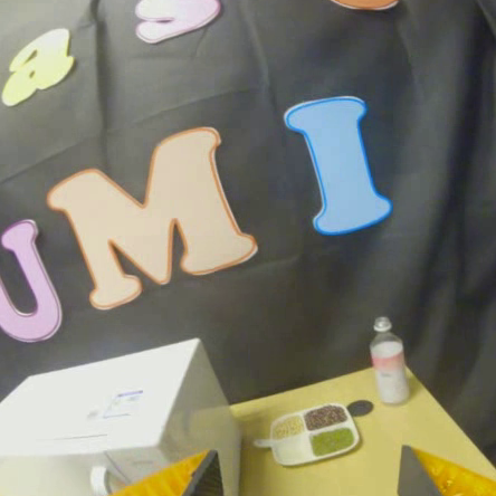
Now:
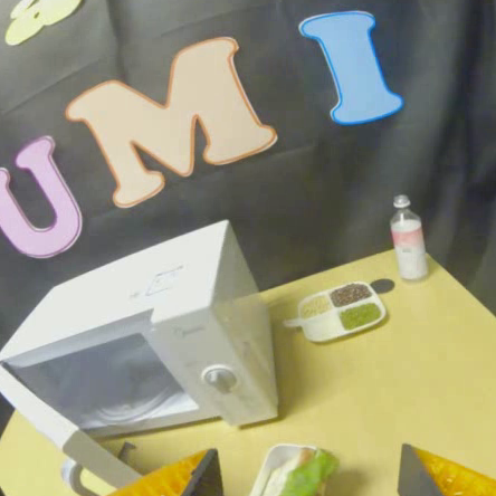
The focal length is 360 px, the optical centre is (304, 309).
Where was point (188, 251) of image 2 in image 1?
[151, 373]
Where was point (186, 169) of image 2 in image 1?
[162, 276]
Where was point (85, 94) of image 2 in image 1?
[67, 181]
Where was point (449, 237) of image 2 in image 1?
[437, 349]
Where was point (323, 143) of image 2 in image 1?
[305, 254]
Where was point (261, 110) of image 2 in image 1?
[242, 215]
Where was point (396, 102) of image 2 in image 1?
[383, 206]
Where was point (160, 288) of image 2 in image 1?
[117, 412]
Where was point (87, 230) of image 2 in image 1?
[67, 324]
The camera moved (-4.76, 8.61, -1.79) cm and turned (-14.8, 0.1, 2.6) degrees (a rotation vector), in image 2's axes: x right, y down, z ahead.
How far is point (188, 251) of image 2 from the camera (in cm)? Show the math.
Match in image 1: (151, 373)
Lens distortion: too large to triangulate
Depth by eye ≈ 52.9 cm
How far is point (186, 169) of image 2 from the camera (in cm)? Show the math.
Match in image 1: (162, 276)
Lens distortion: too large to triangulate
Depth by eye ≈ 63.6 cm
